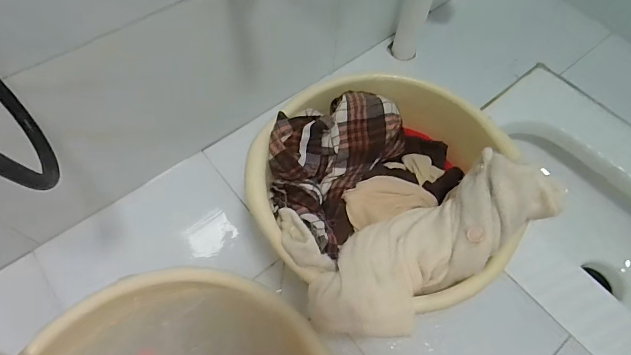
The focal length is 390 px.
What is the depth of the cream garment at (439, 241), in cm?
42.4
